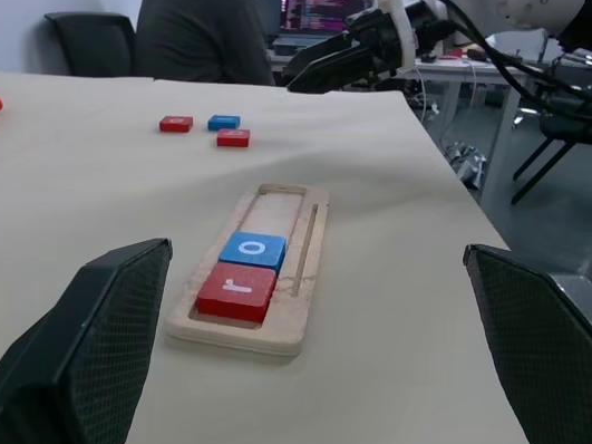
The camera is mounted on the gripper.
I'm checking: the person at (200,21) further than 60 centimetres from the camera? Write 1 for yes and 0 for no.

1

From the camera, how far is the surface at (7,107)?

52.5 centimetres

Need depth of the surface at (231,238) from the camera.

24.2 centimetres

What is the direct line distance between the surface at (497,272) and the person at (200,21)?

103.2 centimetres

